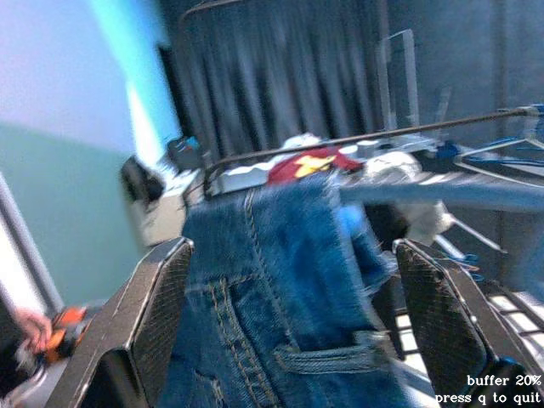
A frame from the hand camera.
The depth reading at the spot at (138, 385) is 7.0 cm.
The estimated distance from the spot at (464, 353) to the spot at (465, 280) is 1.7 cm.
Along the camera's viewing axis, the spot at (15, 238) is 104.1 cm out.
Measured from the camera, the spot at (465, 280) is 8.1 cm away.
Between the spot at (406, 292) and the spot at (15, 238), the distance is 125.8 cm.
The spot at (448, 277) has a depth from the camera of 8.3 cm.
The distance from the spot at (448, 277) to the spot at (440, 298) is 0.5 cm.
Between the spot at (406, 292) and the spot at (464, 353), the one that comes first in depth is the spot at (464, 353).
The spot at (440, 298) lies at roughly 8.2 cm from the camera.
